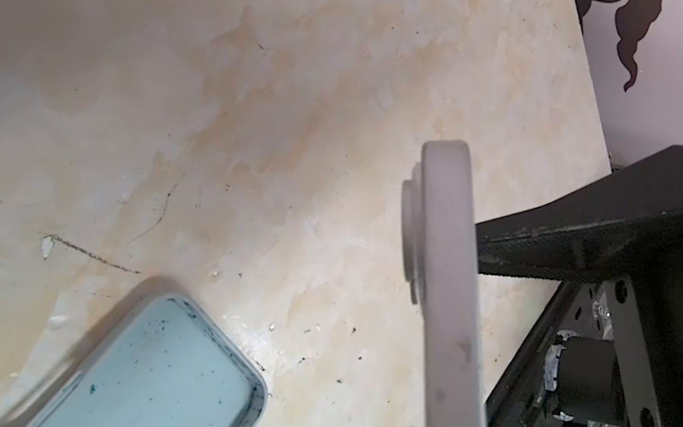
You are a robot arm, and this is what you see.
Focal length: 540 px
Q: camera to the point at [437, 397] distance pls
[cm] Leave out the unit.
A: 6.8
Q: Which is nearest the camera out of the point at [183, 70] and the point at [409, 32]?
A: point at [183, 70]
Q: How much more distant from the viewpoint is the point at [378, 206] than the point at [60, 208]? [cm] Leave out the unit.
A: 10.7
